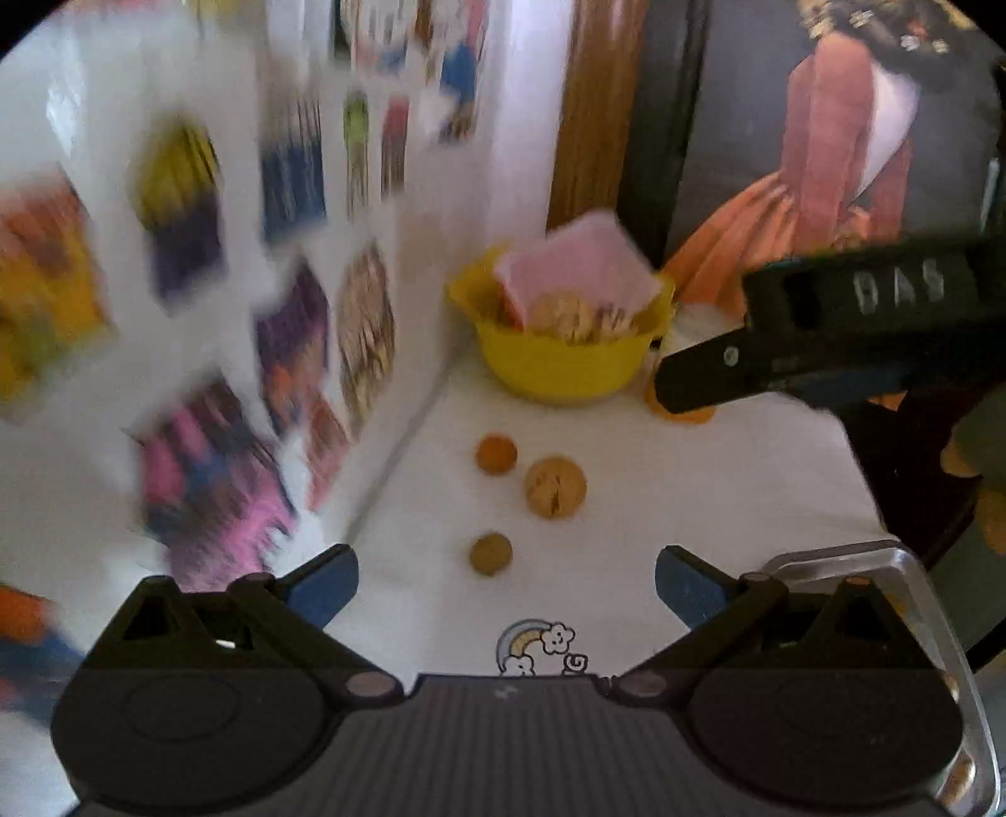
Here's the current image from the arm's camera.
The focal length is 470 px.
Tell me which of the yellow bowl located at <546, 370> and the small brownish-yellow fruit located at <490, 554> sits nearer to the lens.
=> Looks like the small brownish-yellow fruit.
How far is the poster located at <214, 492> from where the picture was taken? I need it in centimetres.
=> 14.6 cm from the camera.
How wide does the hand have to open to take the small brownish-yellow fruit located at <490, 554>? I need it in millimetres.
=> roughly 29 mm
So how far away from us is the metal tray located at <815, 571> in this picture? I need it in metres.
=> The depth is 0.310 m.
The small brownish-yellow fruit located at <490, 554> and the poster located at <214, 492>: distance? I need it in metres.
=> I'd say 0.183 m.
